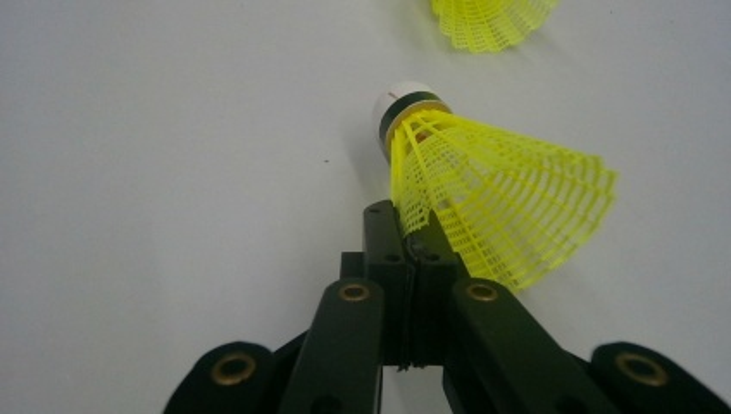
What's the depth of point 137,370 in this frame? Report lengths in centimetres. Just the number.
10.4
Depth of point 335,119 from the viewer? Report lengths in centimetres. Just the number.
15.9
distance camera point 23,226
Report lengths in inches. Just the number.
4.8
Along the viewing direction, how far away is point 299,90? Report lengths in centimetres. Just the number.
16.5
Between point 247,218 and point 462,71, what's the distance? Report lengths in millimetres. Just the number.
126
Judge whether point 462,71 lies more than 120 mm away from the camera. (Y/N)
Y.
